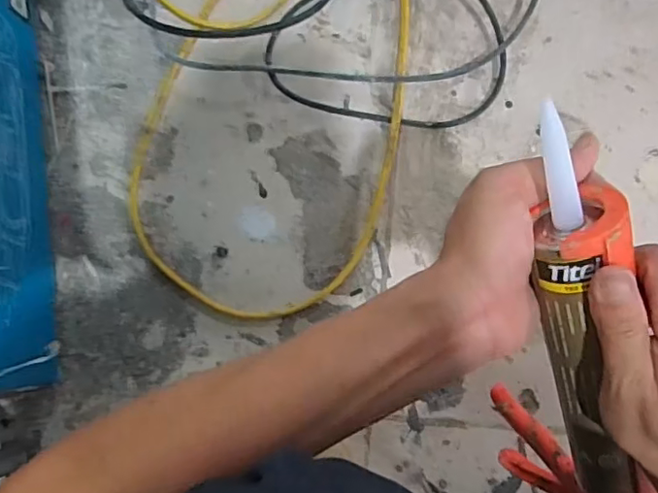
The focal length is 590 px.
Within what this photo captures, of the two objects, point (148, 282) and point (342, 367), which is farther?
point (148, 282)

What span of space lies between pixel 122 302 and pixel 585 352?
47.4cm

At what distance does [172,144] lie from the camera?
2.135 feet

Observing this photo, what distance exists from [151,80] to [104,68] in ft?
0.161

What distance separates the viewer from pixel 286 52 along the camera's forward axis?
65.6 centimetres

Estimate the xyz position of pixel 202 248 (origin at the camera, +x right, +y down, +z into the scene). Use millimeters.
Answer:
(-125, 4, 629)

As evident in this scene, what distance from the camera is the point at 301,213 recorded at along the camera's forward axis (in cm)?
63.4

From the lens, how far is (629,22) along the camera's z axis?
25.37 inches

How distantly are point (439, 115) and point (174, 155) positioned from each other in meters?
0.282

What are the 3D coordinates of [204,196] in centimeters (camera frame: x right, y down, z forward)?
(-12.4, -5.0, 63.9)

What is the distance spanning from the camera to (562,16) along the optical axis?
0.646 meters

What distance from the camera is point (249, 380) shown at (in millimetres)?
291

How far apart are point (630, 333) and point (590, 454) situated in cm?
12.9

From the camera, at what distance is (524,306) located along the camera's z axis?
288 mm

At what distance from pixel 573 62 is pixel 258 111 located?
34.8 cm

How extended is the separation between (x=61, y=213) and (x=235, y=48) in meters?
0.246

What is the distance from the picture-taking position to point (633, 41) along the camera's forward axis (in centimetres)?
64.0

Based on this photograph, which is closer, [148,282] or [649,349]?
[649,349]

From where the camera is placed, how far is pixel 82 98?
0.665 metres

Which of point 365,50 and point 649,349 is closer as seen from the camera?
point 649,349

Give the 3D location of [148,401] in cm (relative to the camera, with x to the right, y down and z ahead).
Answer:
(-8.4, 7.4, 29.2)
